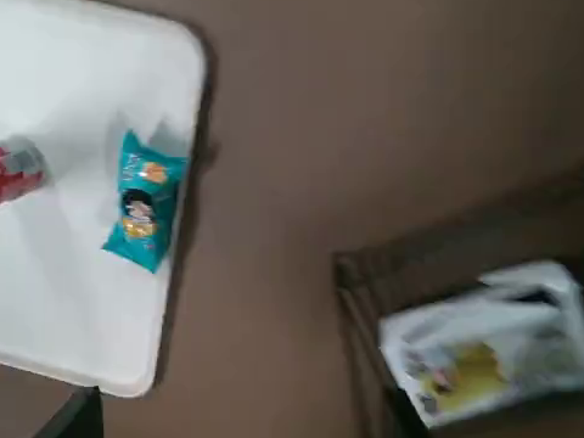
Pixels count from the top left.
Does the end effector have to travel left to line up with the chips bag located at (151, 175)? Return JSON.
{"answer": true}

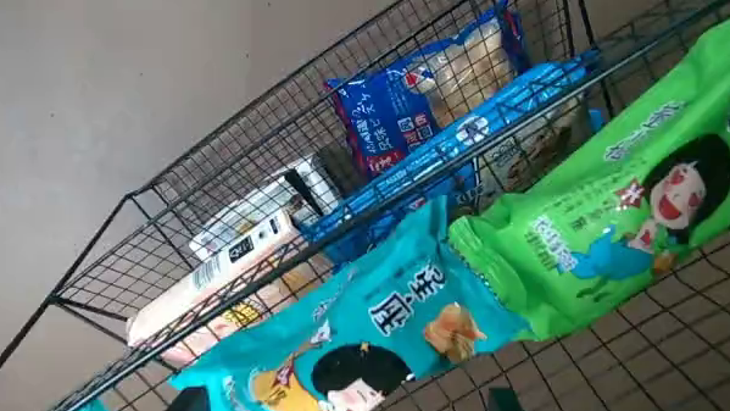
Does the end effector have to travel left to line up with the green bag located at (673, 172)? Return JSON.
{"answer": false}

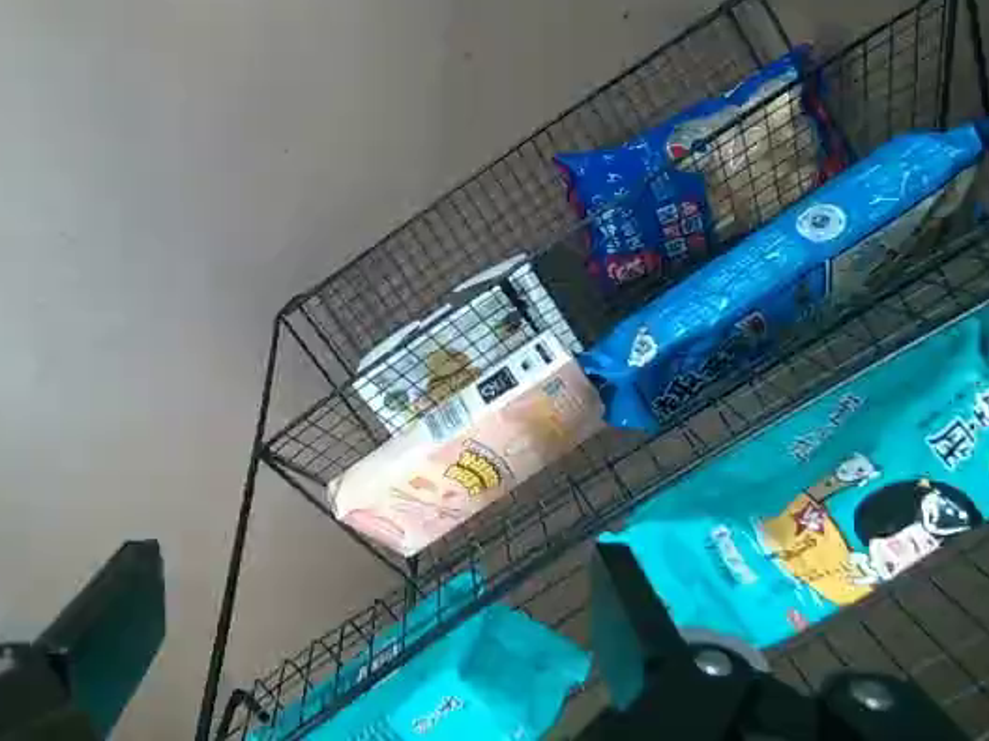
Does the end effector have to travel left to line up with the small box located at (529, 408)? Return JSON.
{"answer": false}

